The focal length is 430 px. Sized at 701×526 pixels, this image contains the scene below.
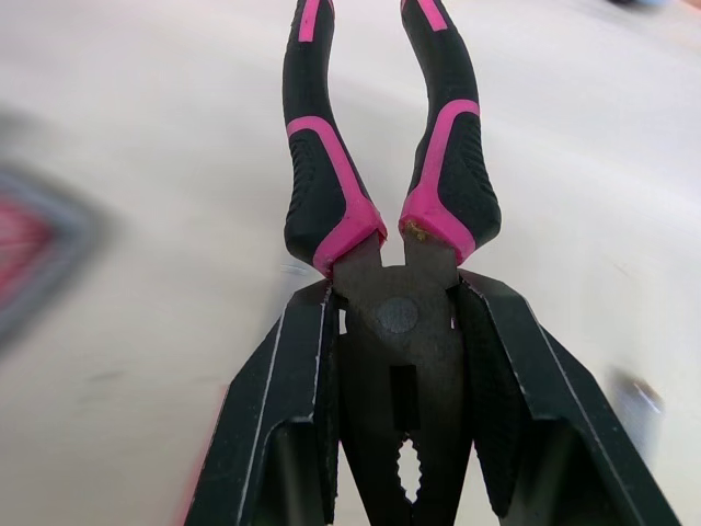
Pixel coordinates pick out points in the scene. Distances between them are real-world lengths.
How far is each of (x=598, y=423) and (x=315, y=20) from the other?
0.116m

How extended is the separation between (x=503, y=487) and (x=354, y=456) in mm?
25

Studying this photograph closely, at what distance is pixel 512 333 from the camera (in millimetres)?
65

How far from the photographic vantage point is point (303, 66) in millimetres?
110

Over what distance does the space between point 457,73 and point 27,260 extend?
0.597 ft

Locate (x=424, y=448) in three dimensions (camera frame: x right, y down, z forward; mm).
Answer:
(12, 31, 72)

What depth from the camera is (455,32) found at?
4.39 inches

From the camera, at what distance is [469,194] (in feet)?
0.303

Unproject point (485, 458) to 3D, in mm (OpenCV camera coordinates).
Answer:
(22, 31, 69)

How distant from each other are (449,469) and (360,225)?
0.158 ft

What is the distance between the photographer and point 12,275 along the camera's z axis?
171 mm

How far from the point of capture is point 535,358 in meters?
0.062

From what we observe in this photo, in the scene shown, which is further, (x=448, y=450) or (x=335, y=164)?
(x=335, y=164)

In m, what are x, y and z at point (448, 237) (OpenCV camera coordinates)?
(0.020, -0.006, 0.088)

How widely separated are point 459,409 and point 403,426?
0.033ft

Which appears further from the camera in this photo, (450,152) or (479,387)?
(450,152)

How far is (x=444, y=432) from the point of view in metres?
0.072

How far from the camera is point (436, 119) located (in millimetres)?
100

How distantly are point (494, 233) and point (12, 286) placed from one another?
0.184 m

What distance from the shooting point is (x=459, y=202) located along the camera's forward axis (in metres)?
0.091

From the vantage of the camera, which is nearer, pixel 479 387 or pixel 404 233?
pixel 479 387
